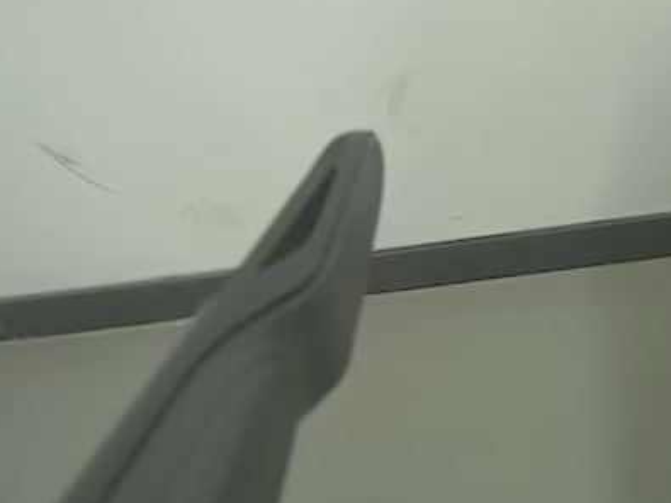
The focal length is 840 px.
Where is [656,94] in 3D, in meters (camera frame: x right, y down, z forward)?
(0.218, -0.105, 0.548)

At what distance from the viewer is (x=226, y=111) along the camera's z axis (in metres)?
0.617

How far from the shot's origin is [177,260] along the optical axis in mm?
733

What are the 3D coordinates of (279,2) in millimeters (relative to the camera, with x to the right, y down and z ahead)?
(-36, -160, 548)

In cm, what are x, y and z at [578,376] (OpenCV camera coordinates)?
(17.2, 8.9, 60.1)

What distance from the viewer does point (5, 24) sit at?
1.958ft

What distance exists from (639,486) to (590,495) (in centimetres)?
3.1

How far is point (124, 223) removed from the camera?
0.710m

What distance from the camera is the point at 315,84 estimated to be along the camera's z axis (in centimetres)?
58.9

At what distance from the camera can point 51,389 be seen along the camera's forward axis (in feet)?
2.500

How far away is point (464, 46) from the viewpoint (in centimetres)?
54.6

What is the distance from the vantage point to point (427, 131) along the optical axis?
601 millimetres

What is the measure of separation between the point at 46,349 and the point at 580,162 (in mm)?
483

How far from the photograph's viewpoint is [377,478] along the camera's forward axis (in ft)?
1.964
